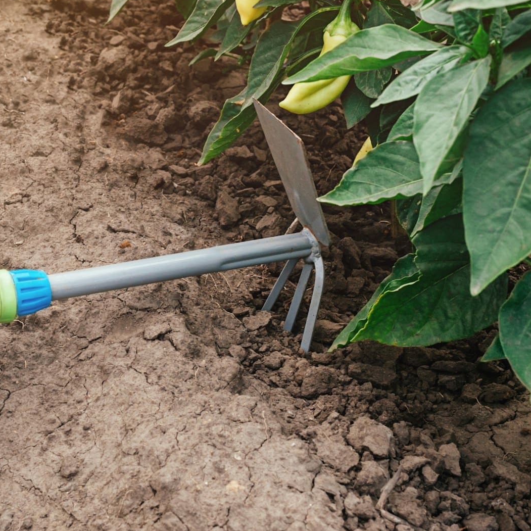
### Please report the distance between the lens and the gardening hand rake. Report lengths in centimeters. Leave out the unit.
85.9

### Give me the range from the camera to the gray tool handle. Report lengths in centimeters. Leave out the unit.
86.4

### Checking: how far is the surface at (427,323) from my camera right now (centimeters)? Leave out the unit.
75.0

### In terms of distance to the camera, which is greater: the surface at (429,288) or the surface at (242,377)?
surface at (242,377)

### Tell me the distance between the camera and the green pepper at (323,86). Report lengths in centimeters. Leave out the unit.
84.8

